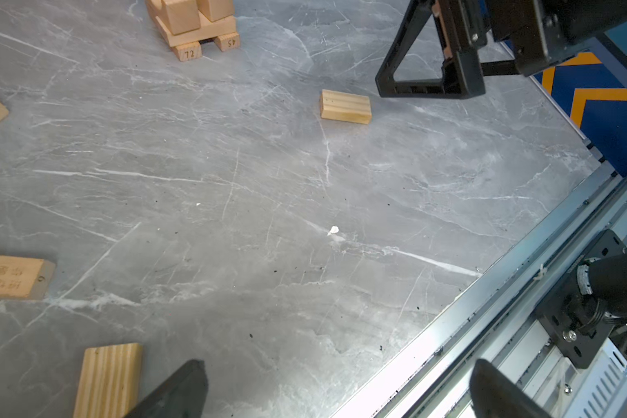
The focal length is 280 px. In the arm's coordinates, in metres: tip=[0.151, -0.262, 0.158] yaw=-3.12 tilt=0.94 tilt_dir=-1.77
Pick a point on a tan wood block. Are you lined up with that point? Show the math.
Tan wood block: at (28, 283)
Where the gripper would land if it went straight down: (284, 365)
Offset right in the image ≈ -0.177 m
Offset up in the image ≈ 0.049 m
Image right, in the arm's axes = (cos(yaw), sin(yaw)) = (cos(-3.12), sin(-3.12)) = (-1.000, -0.022)
Image up, in the arm's axes = (-sin(yaw), cos(yaw)) = (0.022, -1.000)
Move = offset right * image right + offset up * image up = -0.177 * (-1.000, -0.022) + 0.049 * (0.022, -1.000) = (0.178, -0.045) m
Target = tip + move = (0.151, -0.262) + (0.178, -0.045) = (0.329, -0.307) m
Length of the move = sqrt(0.178^2 + (-0.045)^2) = 0.184 m
Lined up (within 0.02 m)? 0.184 >= 0.02, so no
